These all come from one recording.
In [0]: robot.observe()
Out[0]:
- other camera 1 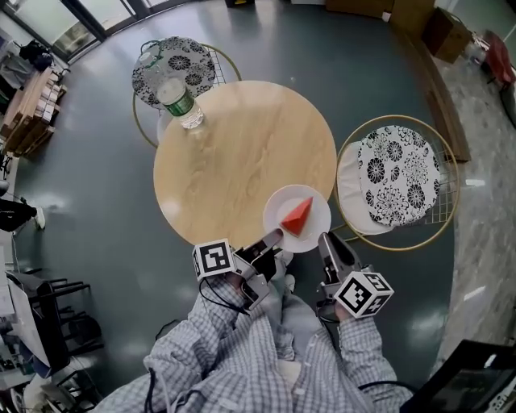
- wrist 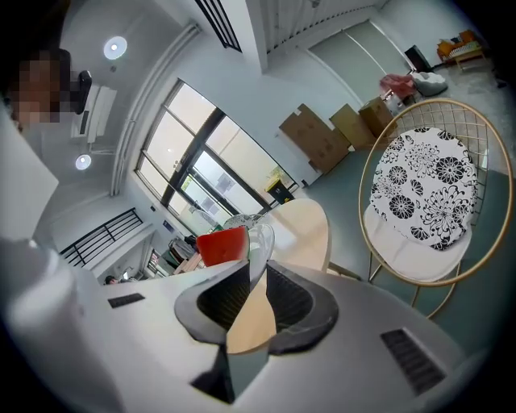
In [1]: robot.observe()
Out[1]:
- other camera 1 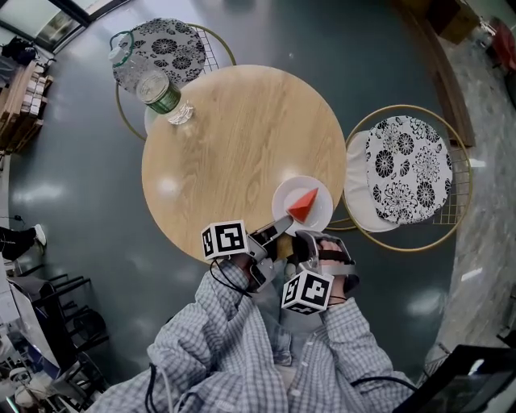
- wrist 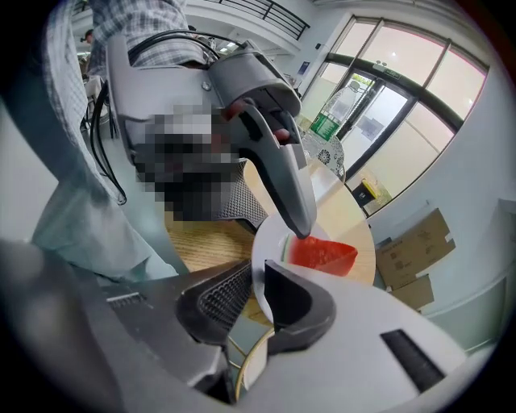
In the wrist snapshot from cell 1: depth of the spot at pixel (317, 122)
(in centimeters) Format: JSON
{"value_cm": 33}
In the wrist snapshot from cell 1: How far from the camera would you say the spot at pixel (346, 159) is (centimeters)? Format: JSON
{"value_cm": 222}
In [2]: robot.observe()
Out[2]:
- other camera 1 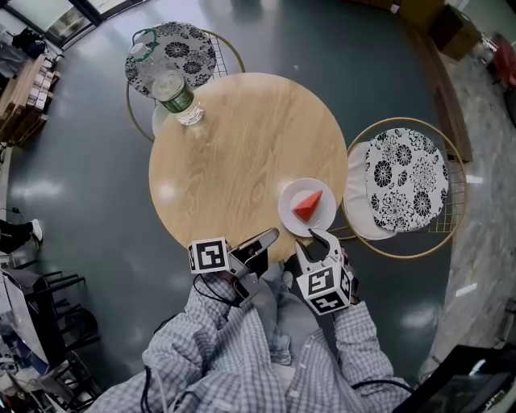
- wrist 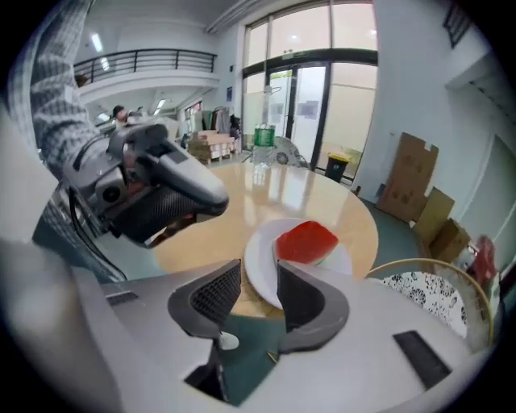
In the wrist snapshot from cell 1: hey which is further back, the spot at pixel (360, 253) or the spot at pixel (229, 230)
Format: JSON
{"value": "spot at pixel (360, 253)"}
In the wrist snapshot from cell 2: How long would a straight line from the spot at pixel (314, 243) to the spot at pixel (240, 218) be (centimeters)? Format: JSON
{"value_cm": 14}
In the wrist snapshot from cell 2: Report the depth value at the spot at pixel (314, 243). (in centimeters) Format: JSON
{"value_cm": 13}
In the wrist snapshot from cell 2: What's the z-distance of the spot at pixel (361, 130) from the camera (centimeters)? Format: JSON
{"value_cm": 165}
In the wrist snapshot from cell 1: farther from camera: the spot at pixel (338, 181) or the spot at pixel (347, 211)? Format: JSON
{"value": "spot at pixel (338, 181)"}
